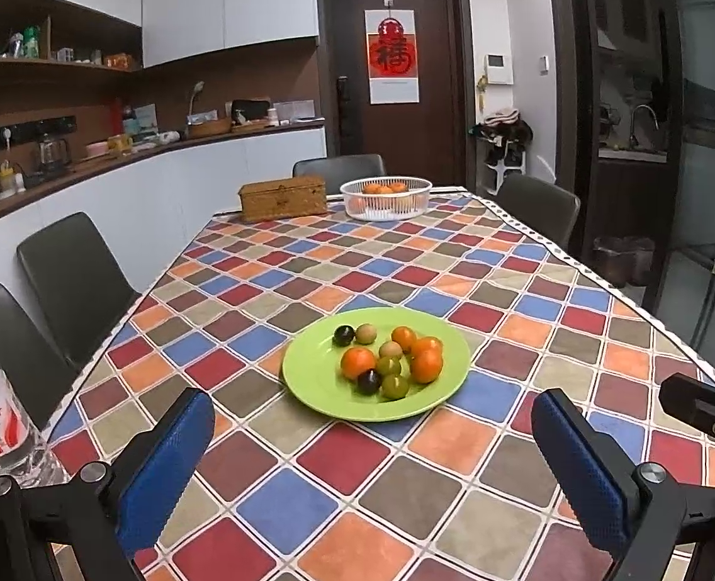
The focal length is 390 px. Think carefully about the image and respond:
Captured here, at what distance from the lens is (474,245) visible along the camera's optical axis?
79.7cm

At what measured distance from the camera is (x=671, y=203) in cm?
113.3

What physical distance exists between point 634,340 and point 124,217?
1708 mm

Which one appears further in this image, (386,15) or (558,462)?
(386,15)

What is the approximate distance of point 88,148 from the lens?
1436 millimetres

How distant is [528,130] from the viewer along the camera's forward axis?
6.688 ft

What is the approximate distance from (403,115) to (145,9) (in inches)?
71.13

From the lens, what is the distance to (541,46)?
1692 millimetres

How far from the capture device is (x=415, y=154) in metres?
2.517

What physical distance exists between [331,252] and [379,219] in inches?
9.04

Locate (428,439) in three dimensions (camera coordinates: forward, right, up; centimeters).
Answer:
(34.9, 6.7, -14.3)

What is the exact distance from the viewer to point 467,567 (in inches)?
8.80

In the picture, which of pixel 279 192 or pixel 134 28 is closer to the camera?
pixel 279 192

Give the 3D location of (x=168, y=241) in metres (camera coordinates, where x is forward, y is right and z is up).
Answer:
(1.817, -0.975, 0.247)

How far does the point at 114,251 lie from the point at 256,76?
1.371 metres

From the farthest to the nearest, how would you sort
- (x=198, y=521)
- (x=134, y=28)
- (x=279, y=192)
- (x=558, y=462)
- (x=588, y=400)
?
1. (x=134, y=28)
2. (x=279, y=192)
3. (x=588, y=400)
4. (x=198, y=521)
5. (x=558, y=462)

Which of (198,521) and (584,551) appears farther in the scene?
(198,521)

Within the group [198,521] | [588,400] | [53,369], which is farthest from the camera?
[53,369]

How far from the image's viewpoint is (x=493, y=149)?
2141 millimetres

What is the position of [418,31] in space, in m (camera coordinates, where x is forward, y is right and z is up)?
(2.137, 0.393, 1.718)

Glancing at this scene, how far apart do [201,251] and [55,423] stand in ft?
1.998

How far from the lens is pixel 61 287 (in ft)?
2.826

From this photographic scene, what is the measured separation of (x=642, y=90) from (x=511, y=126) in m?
1.385
